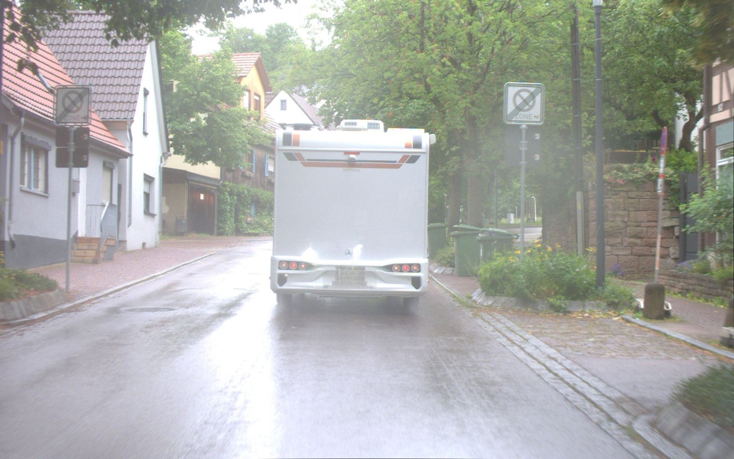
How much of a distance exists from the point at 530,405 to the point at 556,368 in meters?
2.65

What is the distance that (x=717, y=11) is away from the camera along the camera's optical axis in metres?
11.6

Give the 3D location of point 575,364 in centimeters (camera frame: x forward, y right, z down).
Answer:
(1296, 209, 137)

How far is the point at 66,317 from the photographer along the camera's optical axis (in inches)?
692

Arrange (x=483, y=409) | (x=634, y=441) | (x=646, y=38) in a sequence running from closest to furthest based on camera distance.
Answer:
(x=634, y=441) < (x=483, y=409) < (x=646, y=38)

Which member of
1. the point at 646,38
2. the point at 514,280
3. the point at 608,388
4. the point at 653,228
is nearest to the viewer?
the point at 608,388

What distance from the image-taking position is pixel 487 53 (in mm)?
32069

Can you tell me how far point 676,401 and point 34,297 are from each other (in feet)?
32.5

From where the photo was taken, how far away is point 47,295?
18.2 meters

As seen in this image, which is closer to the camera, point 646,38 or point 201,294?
point 201,294

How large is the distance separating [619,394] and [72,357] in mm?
5379

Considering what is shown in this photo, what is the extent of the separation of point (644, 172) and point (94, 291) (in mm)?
13618

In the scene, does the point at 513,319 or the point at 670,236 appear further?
the point at 670,236

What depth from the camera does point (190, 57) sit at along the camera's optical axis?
52.7m

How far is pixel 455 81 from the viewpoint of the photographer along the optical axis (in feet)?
96.8

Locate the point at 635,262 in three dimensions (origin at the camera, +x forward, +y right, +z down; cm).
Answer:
(2934, 608, 84)

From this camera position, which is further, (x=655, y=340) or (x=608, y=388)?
(x=655, y=340)

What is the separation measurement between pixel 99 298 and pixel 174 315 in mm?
3589

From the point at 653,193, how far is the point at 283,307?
13762 millimetres

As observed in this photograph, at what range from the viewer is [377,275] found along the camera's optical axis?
1815cm

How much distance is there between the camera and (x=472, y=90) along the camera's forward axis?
31182 millimetres

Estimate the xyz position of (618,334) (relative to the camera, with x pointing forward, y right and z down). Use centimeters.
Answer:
(1653, 320, 137)

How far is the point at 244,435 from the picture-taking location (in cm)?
873
